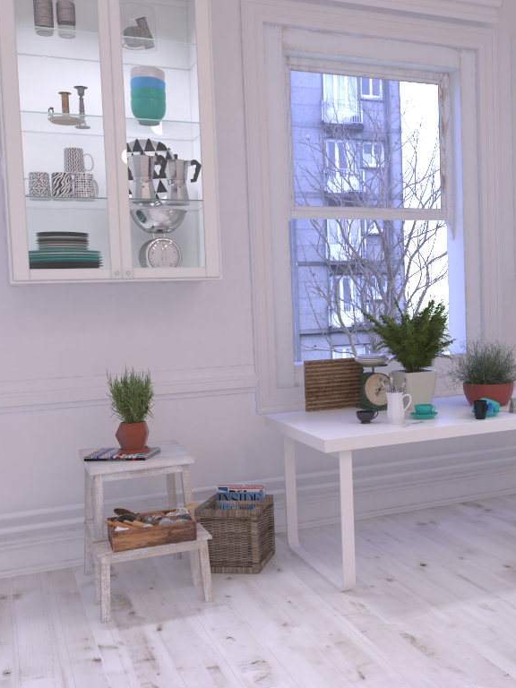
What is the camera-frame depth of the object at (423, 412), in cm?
339.0
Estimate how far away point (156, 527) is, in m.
2.96
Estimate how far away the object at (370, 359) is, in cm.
370.9
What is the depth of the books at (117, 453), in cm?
318.7
